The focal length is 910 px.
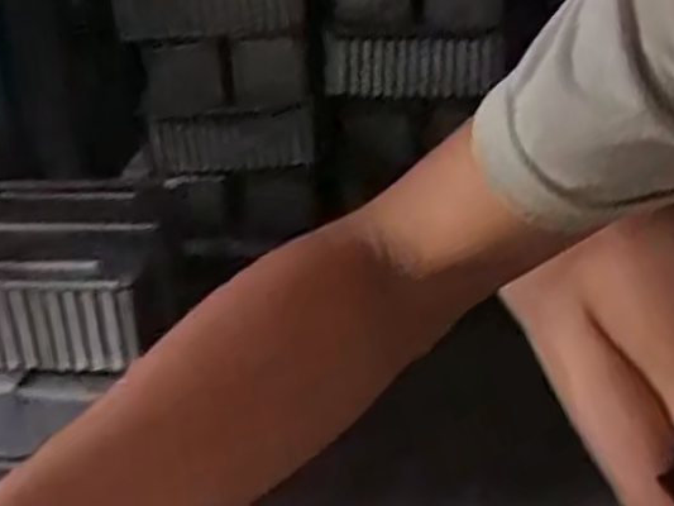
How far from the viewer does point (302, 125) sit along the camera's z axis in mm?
1080

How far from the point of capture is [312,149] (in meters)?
1.093

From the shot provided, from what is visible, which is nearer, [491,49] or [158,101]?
[491,49]

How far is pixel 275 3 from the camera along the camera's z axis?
0.995 meters

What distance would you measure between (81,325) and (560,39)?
0.480m

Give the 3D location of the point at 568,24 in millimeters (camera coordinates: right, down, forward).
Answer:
(82, -81, 325)

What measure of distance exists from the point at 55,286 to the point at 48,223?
3.89 inches

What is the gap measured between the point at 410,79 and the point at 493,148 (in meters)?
0.698

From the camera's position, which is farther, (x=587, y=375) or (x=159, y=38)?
(x=159, y=38)

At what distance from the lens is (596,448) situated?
57.9 centimetres

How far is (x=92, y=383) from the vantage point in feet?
2.371

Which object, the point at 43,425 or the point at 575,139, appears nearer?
the point at 575,139

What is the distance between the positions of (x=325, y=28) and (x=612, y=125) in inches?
28.32

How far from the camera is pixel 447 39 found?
3.279 ft

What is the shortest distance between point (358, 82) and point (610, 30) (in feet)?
2.428

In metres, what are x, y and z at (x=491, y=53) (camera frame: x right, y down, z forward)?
(0.174, -0.225, 1.034)

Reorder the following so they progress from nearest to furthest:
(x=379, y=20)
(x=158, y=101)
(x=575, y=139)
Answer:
(x=575, y=139) → (x=379, y=20) → (x=158, y=101)

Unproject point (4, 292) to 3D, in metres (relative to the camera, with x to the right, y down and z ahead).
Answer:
(-0.253, 0.030, 0.682)

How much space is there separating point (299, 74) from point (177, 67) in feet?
0.546

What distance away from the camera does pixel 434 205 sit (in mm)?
363

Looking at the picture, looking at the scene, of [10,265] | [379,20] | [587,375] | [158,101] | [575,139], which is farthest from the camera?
[158,101]

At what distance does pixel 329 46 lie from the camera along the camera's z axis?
3.308 feet

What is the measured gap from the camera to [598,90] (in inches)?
12.23
